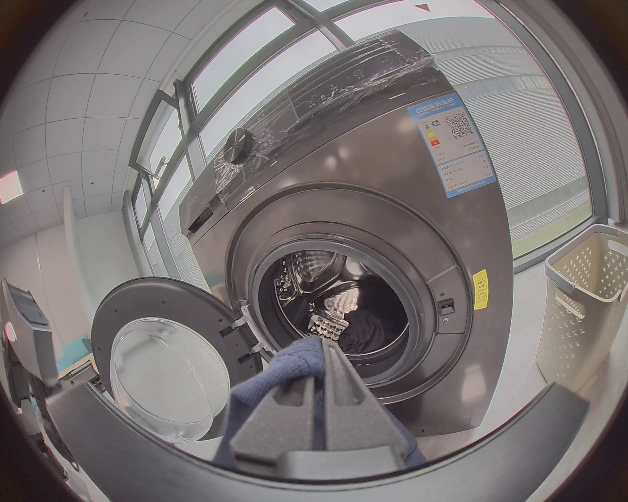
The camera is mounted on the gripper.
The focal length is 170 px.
Question: Judging from the image, how far is the point at 353,231 from the point at 298,205? Measure in mm.
Answer: 85

Question: What's the camera depth reading for the point at 249,276? Measure in mm.
Answer: 322

Question: From where the camera is, is the point at 176,342 the more distant one compared to the point at 353,231?
Answer: Yep

Question: Need the closer of the point at 392,317 and the point at 298,205 to the camera.
Answer: point at 298,205

